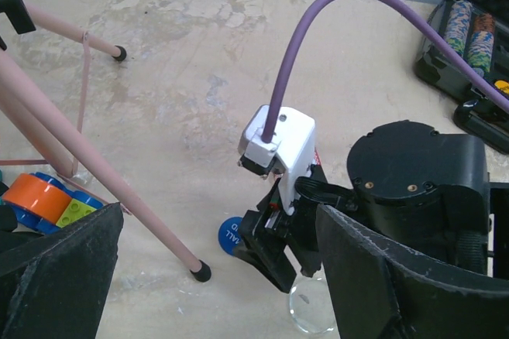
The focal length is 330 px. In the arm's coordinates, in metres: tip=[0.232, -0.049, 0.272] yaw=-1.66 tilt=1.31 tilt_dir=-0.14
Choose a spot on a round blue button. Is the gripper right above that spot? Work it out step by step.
Round blue button: at (228, 232)
Going straight down, the gripper lands at: (178, 277)
Gap right in the picture ≈ 0.057 m
Gap up in the picture ≈ 0.054 m
Picture right, in the arm's axes = (cos(yaw), sin(yaw)) = (cos(-1.66), sin(-1.66)) = (-0.089, -0.996)
Picture up, in the arm's axes = (-sin(yaw), cos(yaw)) = (0.996, -0.089)
Move = gap right · picture right + gap up · picture up = 0.057 · (-0.089, -0.996) + 0.054 · (0.996, -0.089) = (0.049, -0.062) m
Target = tip + move = (0.232, -0.049) + (0.049, -0.062) = (0.281, -0.111) m
Length of the move = √(0.049² + (-0.062)²) = 0.079 m
Lined up (within 0.02 m)? 0.079 ≥ 0.02, so no
